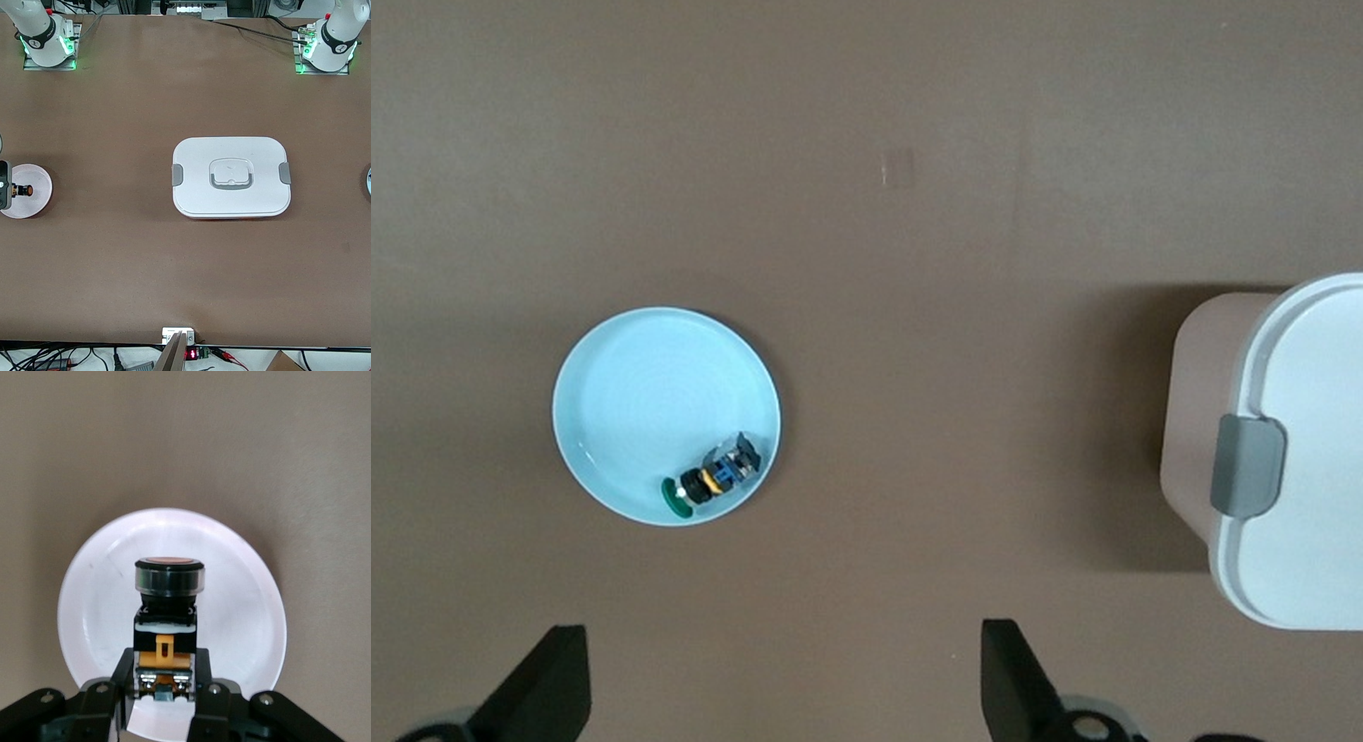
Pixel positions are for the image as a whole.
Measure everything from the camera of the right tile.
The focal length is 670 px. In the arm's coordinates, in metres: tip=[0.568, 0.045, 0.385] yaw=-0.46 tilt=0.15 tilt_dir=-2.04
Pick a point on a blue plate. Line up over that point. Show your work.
Blue plate: at (638, 403)
Where the gripper would land: (819, 348)
Error right in the image ≈ -0.151 m
Error up in the image ≈ -0.044 m
Image right, in the arm's axes = (cos(yaw), sin(yaw)) = (cos(-0.46), sin(-0.46)) = (0.896, -0.444)
Image up, in the arm's axes = (-sin(yaw), cos(yaw)) = (0.444, 0.896)
Move = error right × image right + error up × image up = -0.151 × (0.896, -0.444) + (-0.044) × (0.444, 0.896) = (-0.155, 0.028) m
Target = tip + move = (0.568, 0.045) + (-0.155, 0.028) = (0.413, 0.073) m
Length of the move = √((-0.155)² + 0.028²) = 0.158 m
Already lined up (within 0.02 m)? 0.158 ≥ 0.02, so no
